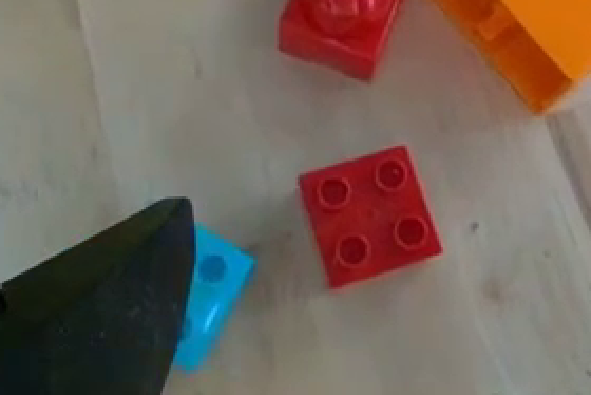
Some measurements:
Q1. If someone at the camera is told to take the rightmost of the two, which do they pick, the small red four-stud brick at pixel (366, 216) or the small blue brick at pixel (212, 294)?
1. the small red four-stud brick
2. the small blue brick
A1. 1. the small red four-stud brick

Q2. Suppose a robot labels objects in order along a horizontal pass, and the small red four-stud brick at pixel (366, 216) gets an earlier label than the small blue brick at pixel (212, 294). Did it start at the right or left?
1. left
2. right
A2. 2. right

